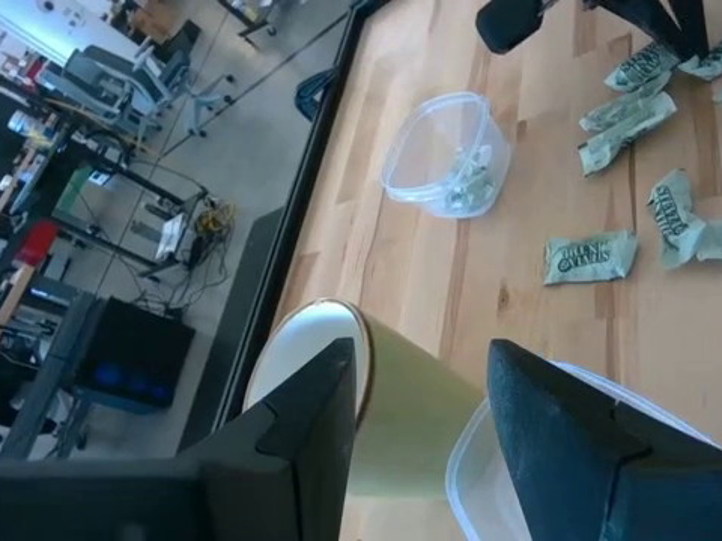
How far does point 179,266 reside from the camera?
10.297ft

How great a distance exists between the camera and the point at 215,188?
342.5cm

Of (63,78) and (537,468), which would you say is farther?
(63,78)

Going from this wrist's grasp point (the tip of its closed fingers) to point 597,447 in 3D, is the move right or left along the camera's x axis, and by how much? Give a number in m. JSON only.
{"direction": "right", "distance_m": 0.016}

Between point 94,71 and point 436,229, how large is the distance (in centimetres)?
418.1

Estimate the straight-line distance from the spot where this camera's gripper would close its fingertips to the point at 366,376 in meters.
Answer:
0.10

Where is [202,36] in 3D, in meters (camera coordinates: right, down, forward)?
(-1.419, -2.097, 4.424)

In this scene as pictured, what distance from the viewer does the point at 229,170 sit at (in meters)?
3.39

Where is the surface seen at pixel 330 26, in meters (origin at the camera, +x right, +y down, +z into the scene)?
(-0.200, -1.610, 3.226)

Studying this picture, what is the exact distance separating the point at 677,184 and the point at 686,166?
0.068 feet

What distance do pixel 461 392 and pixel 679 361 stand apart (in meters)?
0.11

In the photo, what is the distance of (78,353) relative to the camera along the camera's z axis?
7.739ft

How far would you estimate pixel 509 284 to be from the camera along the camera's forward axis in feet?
1.05

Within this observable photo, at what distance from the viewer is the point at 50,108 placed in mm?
2764

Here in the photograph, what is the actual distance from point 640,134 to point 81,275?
13.623 feet

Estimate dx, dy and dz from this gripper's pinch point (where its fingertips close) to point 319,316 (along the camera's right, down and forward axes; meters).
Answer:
(-0.035, 0.003, 0.146)

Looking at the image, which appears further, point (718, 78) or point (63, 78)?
point (63, 78)

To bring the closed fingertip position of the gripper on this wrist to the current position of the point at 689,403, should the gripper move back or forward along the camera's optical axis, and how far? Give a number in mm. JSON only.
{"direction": "forward", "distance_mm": 108}

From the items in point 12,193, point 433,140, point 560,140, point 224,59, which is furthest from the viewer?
point 224,59

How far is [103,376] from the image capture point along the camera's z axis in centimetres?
235.5

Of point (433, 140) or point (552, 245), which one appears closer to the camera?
point (552, 245)

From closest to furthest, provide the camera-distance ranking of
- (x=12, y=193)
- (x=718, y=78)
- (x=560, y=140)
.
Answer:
(x=718, y=78), (x=560, y=140), (x=12, y=193)

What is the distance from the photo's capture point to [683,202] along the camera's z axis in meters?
0.25

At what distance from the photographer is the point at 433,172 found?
40.5cm

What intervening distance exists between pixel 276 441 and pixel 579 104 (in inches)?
13.99

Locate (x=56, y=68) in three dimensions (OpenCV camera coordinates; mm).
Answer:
(-2241, -1491, 3661)

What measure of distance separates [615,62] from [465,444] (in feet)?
0.92
